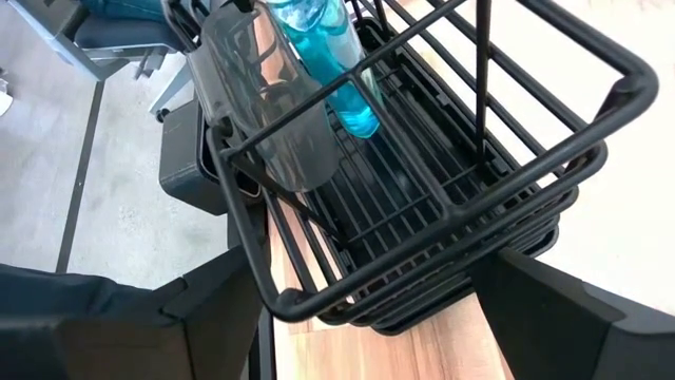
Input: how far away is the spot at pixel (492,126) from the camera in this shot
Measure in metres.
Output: It's 0.164 m away.
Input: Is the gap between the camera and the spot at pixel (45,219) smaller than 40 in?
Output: no
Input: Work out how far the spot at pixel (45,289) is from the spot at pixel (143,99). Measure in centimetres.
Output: Close to 129.3 cm.
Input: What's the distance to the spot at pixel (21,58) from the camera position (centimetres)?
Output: Depth: 235.1 cm.
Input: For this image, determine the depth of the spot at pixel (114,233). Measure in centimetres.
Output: 141.3 cm from the camera.
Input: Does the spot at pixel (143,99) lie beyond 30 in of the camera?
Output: yes
